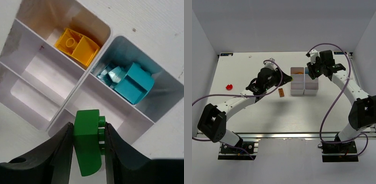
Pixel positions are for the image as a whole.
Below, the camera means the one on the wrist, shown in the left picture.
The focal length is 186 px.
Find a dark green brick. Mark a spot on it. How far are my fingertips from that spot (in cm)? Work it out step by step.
Where the fingertips would meet: at (89, 127), depth ~ 14.9 cm
Dark green brick: at (86, 142), depth ~ 13.5 cm
Ahead = object depth - fingertip depth = 13.5 - 14.9 = -1.4 cm
Right of the fingertips ~ -0.1 cm
Down from the fingertips ~ 0.9 cm
Distance = sqrt(ahead**2 + right**2 + down**2) = sqrt((-1.4)**2 + (-0.1)**2 + 0.9**2) = 1.7 cm
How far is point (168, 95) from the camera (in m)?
0.22
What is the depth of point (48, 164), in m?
0.07
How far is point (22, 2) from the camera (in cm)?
18.6
